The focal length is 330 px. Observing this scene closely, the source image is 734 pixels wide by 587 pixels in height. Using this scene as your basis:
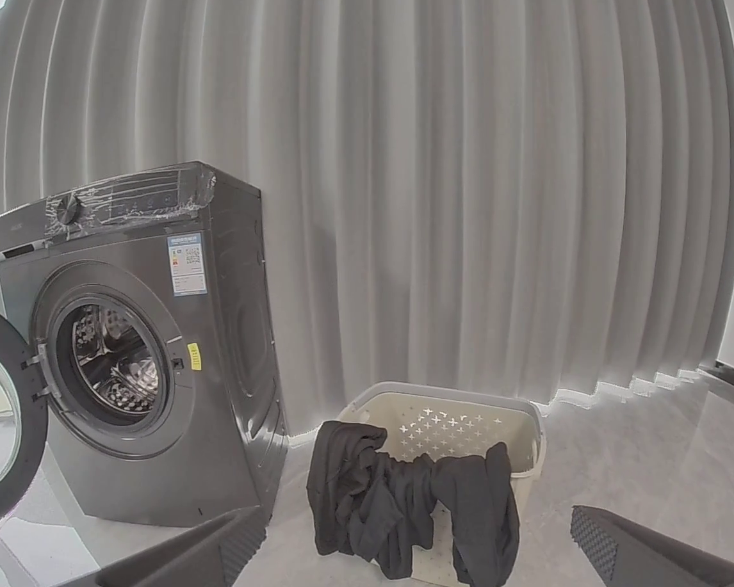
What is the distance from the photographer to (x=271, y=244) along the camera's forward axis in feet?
3.272

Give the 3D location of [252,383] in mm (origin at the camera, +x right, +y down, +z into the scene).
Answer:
(-285, 213, 782)

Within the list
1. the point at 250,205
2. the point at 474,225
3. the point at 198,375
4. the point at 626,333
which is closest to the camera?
the point at 198,375

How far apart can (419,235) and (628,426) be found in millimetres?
1082

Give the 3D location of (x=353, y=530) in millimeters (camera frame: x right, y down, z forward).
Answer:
(-33, 387, 465)

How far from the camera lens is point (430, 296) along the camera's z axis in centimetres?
111.4

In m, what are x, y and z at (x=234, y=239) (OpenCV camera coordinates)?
(-0.301, -0.125, 0.745)

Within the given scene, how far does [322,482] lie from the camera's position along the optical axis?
1.641 ft

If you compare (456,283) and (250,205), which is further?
(456,283)

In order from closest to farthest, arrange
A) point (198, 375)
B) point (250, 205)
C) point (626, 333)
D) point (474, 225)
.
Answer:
point (198, 375), point (250, 205), point (474, 225), point (626, 333)

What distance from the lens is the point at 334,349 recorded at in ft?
3.600

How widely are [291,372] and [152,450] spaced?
1.652ft

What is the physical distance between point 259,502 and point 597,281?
53.90 inches

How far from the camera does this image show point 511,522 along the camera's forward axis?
39.2 cm

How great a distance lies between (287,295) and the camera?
3.445 feet

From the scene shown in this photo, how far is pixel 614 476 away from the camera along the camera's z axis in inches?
28.86

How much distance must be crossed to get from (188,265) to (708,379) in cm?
234.2

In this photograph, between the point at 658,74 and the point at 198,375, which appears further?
the point at 658,74

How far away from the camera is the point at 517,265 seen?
1071 mm

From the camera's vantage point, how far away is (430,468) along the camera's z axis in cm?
46.8

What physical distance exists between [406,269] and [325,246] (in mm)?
262

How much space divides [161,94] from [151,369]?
34.04 inches

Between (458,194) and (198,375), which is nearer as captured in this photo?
(198,375)
